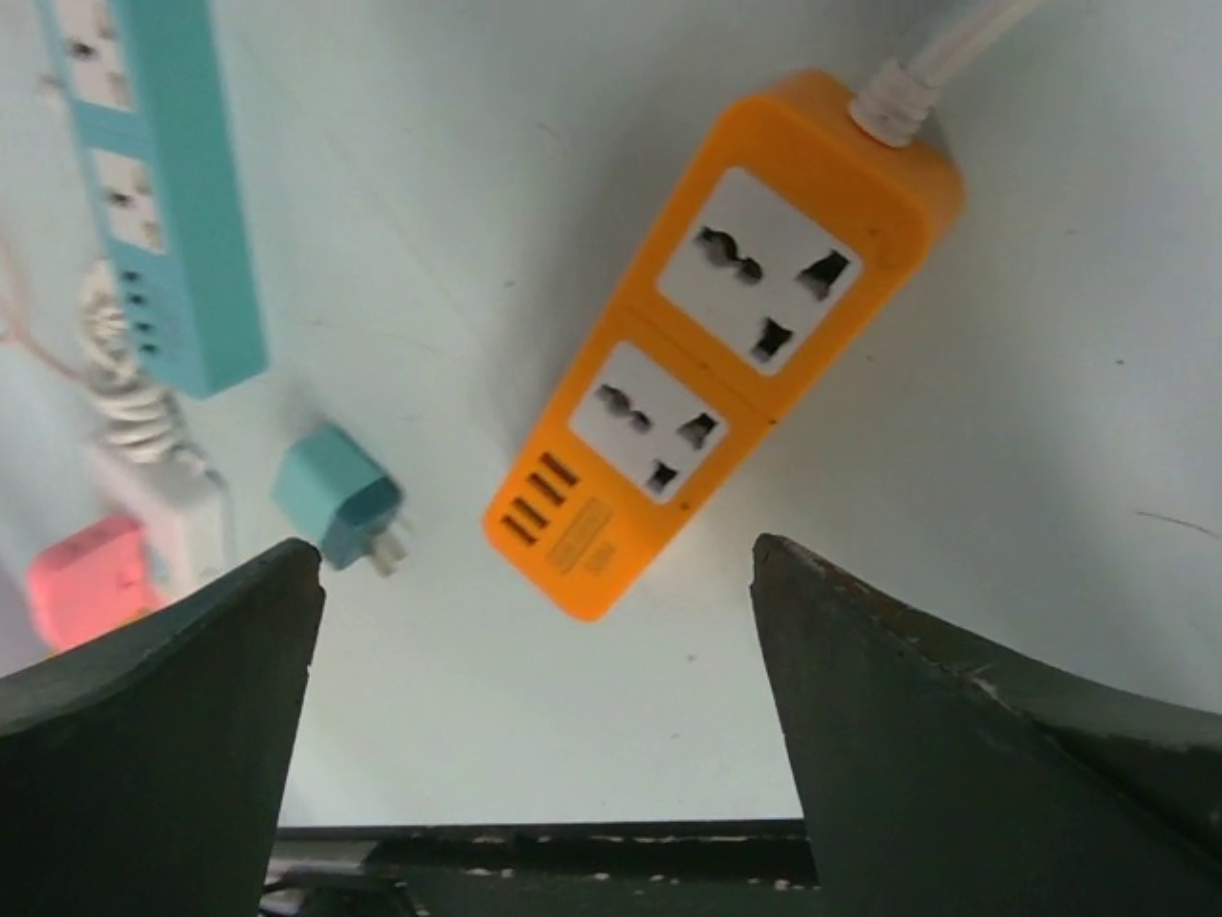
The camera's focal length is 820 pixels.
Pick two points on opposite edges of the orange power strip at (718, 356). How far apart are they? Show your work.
Actual size ≈ 4.7 cm
Opposite edges: (621, 283), (787, 408)
Size in pixels = √((787 − 621)² + (408 − 283)²) = 208 px
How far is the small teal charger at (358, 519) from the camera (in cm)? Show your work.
Actual size ≈ 6.4 cm
Opposite edges: (292, 446), (397, 562)
Size in pixels = √((397 − 292)² + (562 − 446)²) = 156 px
Distance = focal length × actual size / size in pixels = 820 × 6.4 / 156 = 33.6 cm
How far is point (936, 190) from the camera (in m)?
0.16
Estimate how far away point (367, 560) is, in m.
0.37
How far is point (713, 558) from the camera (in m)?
0.25
